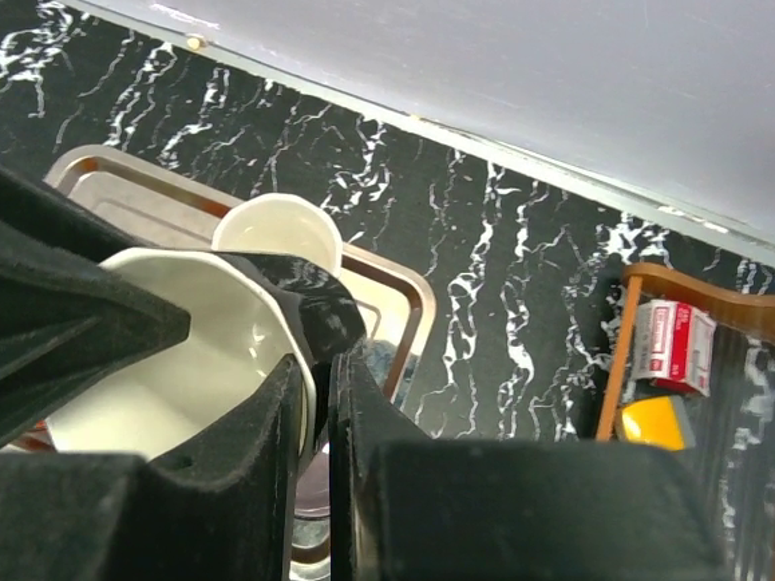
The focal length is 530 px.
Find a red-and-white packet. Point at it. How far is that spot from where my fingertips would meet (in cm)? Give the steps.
Where the fingertips would meet: at (319, 364), depth ≈ 14.9 cm
Red-and-white packet: at (672, 350), depth ≈ 42.8 cm
Ahead = object depth - fingertip depth = 42.8 - 14.9 = 27.9 cm
Right of the fingertips ≈ 27.4 cm
Down from the fingertips ≈ 2.0 cm
Distance = sqrt(ahead^2 + right^2 + down^2) = sqrt(27.9^2 + 27.4^2 + 2.0^2) = 39.2 cm
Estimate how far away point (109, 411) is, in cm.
16.1
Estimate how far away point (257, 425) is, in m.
0.09
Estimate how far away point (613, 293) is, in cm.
47.9
